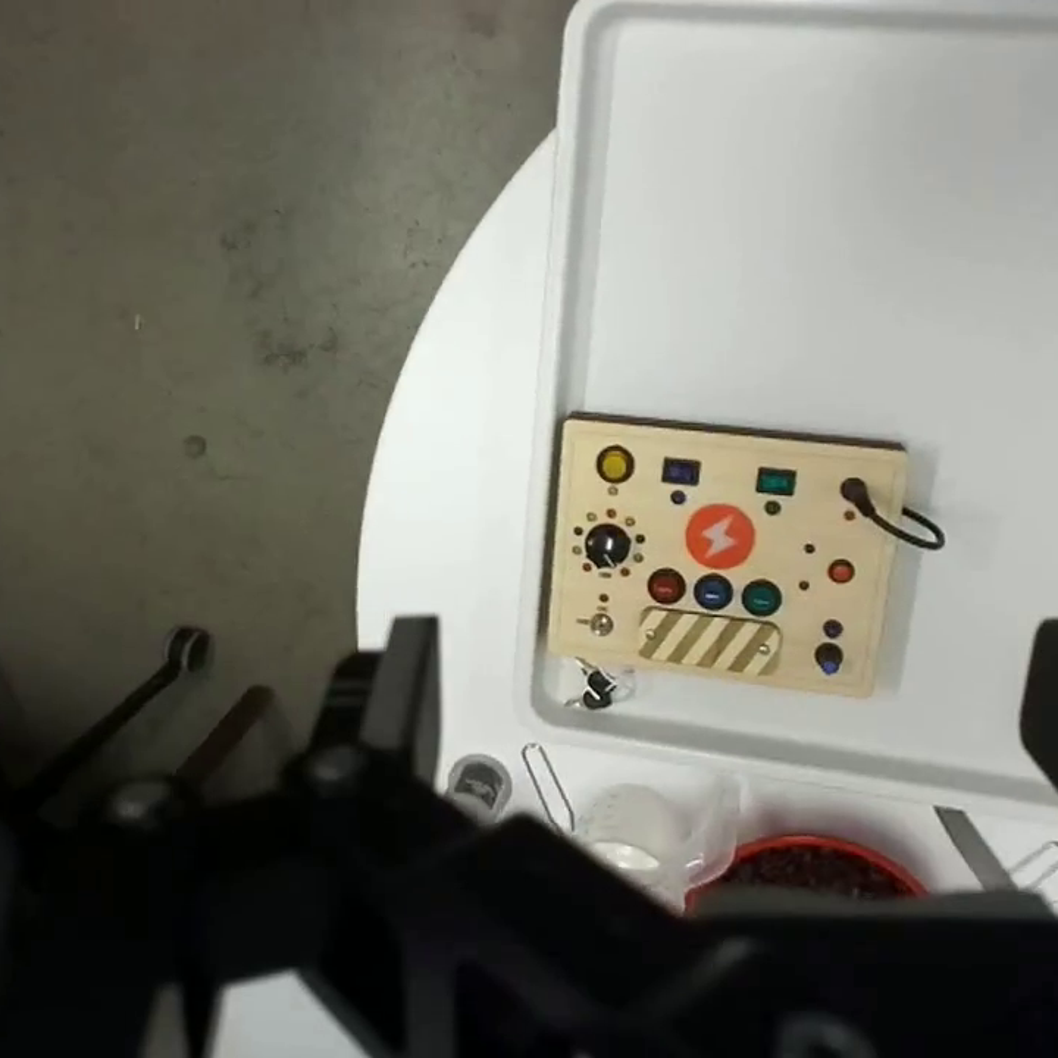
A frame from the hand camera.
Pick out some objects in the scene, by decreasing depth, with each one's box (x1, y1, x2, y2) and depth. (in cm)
1. clear plastic cup: [573, 777, 739, 908], 68.6 cm
2. wooden busy board: [547, 414, 907, 697], 65.0 cm

